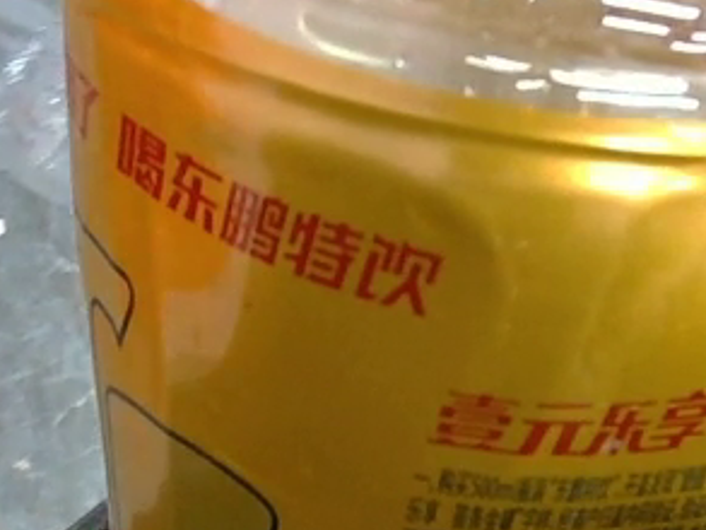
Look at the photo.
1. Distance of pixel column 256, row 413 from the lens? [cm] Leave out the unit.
6.5
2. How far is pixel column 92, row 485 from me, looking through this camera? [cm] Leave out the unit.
36.6
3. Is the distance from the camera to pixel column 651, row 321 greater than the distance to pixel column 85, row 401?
no
